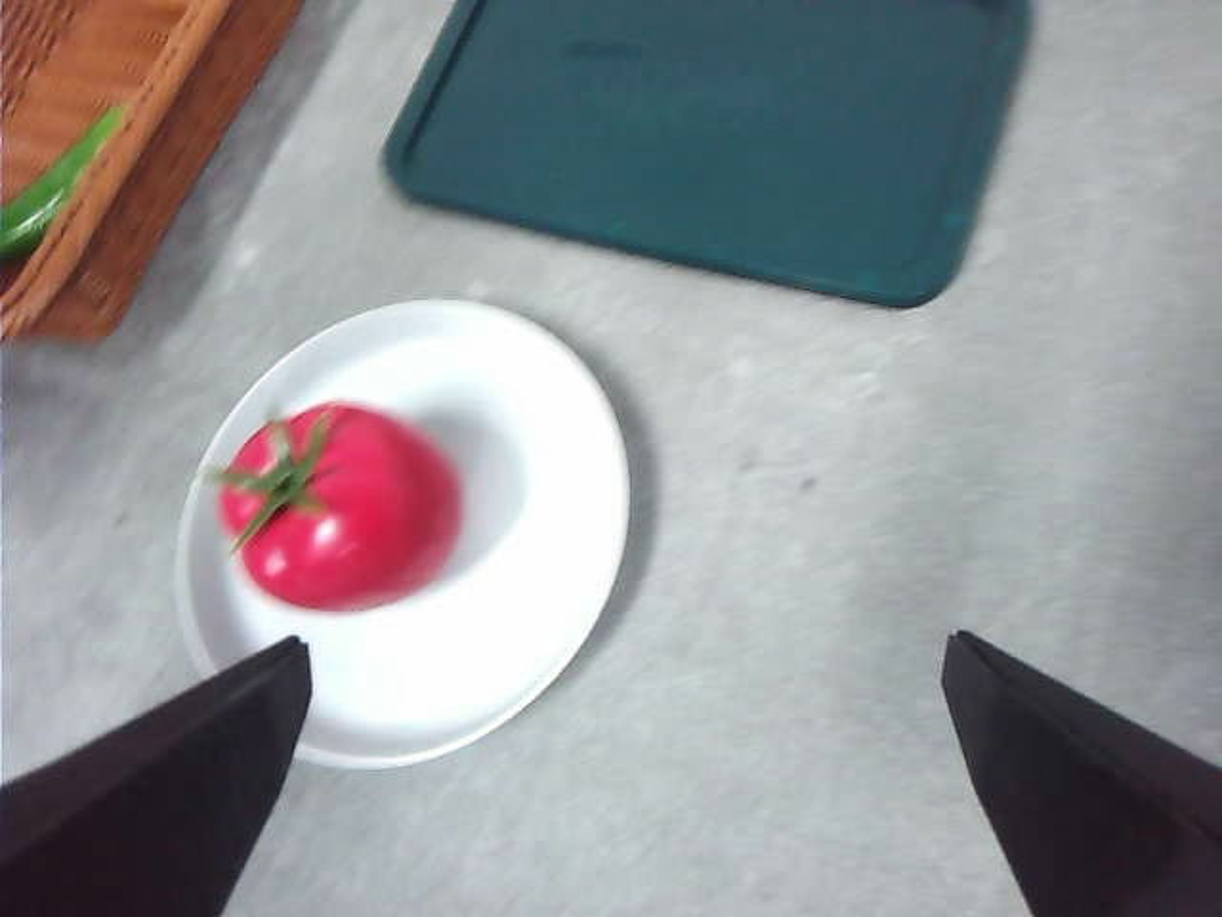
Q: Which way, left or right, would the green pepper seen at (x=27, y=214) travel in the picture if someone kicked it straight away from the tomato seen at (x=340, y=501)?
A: Left
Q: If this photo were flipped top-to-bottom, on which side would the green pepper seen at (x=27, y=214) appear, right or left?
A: Left
